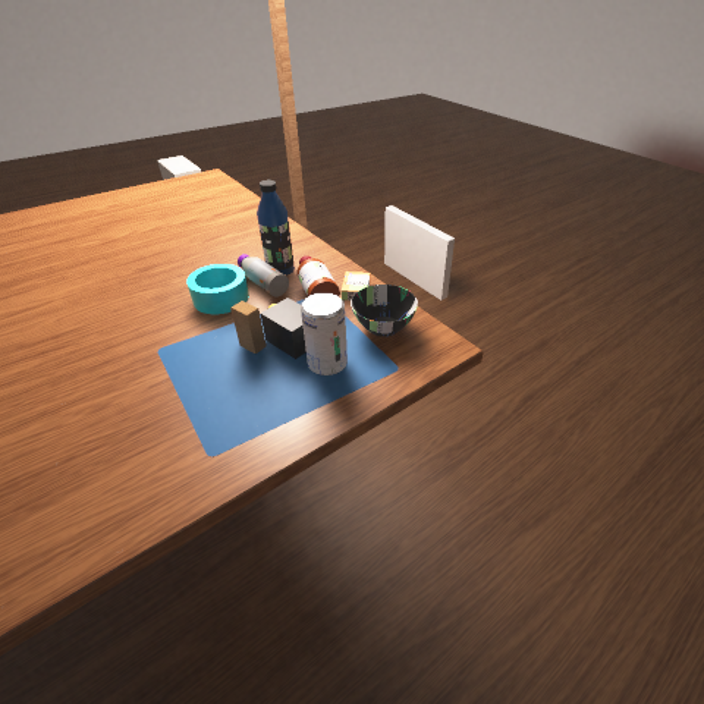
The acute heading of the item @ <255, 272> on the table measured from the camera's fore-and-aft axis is 39°.
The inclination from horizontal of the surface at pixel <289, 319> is 1°.
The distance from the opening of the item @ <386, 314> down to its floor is 0.053 metres.
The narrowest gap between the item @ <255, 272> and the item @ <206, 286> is 0.014 metres.
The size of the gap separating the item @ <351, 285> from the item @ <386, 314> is 0.039 metres.
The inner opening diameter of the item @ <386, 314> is 0.115 metres.
